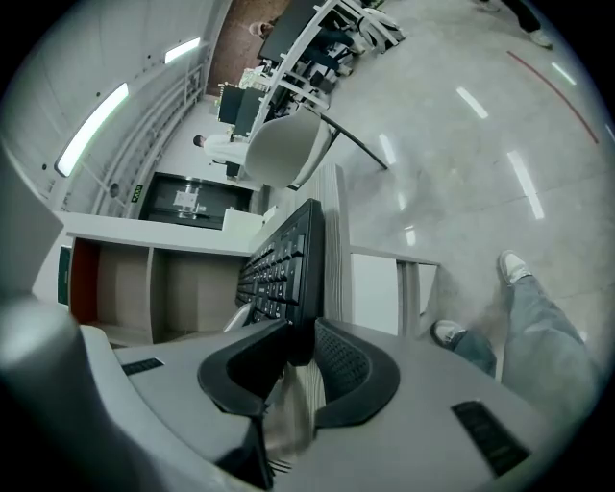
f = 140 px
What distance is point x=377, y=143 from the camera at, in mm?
Approx. 861 millimeters.
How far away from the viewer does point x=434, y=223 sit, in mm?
Approx. 586 millimeters.
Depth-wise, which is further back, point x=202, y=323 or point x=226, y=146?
Point x=226, y=146.
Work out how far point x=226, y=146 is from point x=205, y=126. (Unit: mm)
Approx. 2103 millimeters.
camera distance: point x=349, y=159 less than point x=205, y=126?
Yes.
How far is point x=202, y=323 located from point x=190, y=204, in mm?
Approx. 2967 millimeters.
